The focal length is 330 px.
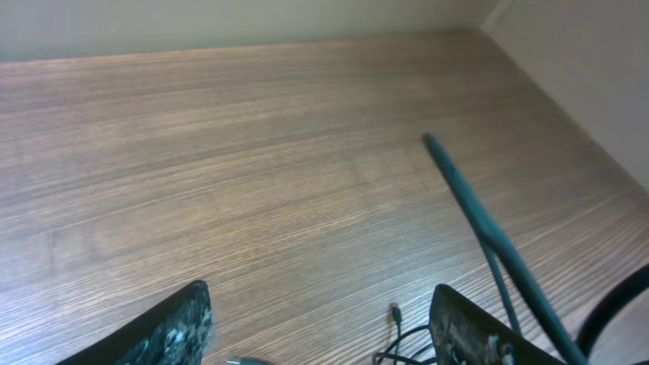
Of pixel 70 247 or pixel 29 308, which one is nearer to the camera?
pixel 29 308

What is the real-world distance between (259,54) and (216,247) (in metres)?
0.374

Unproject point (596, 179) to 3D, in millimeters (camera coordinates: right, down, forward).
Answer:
(536, -7, 641)

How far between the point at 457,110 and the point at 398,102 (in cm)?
13.2

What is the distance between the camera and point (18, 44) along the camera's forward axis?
453 mm

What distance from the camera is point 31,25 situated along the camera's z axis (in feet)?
1.453

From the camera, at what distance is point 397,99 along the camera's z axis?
0.620 m

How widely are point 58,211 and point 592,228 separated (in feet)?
2.580

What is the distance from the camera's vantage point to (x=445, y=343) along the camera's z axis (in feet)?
0.279

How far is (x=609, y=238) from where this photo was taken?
21.98 inches

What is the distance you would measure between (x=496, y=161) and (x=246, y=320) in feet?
1.639

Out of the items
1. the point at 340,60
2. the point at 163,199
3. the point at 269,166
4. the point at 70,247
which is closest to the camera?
the point at 70,247

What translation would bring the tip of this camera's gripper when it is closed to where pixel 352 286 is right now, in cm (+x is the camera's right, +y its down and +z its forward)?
(3.4, 9.2, 30.4)

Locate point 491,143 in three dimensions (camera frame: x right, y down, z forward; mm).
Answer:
(315, -76, 619)

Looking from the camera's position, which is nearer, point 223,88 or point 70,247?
point 70,247

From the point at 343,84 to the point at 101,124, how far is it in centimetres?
38.7

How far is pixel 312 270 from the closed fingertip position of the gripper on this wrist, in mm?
312

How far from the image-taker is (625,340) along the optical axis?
455 mm

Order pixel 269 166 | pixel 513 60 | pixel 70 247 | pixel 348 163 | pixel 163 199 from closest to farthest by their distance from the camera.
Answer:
pixel 70 247, pixel 163 199, pixel 269 166, pixel 348 163, pixel 513 60

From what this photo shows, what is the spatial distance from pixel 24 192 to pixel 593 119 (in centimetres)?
100.0

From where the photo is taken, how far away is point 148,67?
0.511 meters

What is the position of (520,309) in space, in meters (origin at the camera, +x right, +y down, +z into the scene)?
(0.264, 0.171, 0.440)

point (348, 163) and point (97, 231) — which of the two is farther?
point (348, 163)

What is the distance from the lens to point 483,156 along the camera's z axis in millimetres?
591

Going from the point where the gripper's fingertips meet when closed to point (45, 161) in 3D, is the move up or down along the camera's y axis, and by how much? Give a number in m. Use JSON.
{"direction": "up", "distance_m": 0.060}

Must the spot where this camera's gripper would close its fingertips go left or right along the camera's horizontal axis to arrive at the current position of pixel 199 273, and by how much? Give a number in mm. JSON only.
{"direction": "left", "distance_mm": 139}

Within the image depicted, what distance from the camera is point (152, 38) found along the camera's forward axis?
52.7 cm
